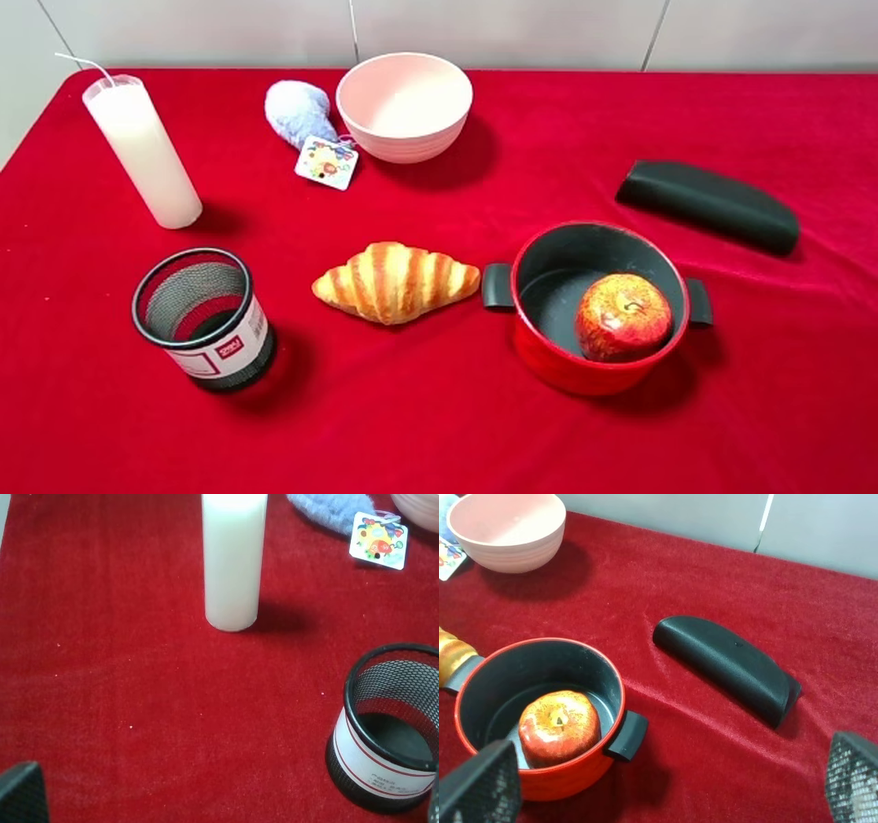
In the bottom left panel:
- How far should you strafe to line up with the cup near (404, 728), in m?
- The TCP must translate sideways to align with the cup near (404, 728), by 0.139 m right.
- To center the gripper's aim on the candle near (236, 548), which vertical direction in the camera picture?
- To be aimed dead at the candle near (236, 548), I should move in my camera view up.
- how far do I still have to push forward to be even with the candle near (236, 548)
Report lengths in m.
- The remaining forward travel before the fingers are even with the candle near (236, 548) is 0.276 m.
